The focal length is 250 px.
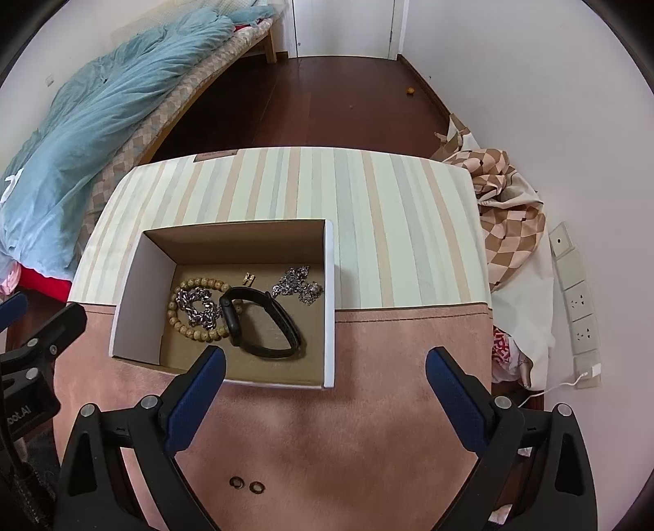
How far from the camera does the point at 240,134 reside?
3.408 feet

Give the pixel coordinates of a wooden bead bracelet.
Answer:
(196,283)

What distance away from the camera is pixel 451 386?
0.080 metres

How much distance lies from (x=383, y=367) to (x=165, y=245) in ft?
0.772

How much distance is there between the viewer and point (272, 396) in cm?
19.9

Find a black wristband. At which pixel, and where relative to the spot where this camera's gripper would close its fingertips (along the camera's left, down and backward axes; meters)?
(230, 317), offset (0.074, -0.006, -0.055)

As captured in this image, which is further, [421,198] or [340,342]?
[421,198]

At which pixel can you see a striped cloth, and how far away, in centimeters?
(368, 229), 26.4 centimeters

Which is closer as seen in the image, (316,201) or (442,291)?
(442,291)

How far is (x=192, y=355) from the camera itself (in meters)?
0.211

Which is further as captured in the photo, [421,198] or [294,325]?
[421,198]

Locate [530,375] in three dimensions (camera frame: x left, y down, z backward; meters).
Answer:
(-0.476, 0.227, -0.404)

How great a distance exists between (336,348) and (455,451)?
6.22 inches

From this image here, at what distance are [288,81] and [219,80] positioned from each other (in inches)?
24.97

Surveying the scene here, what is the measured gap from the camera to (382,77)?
1.334m

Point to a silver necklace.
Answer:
[296,284]

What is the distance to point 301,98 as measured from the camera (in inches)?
46.29

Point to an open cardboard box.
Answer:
[139,302]

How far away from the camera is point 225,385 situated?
0.663ft

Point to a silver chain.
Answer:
(196, 306)

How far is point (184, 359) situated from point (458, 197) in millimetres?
372

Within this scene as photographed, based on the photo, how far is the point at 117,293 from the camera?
0.239 m

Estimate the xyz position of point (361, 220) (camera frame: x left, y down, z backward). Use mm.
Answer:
(-39, -62, -269)
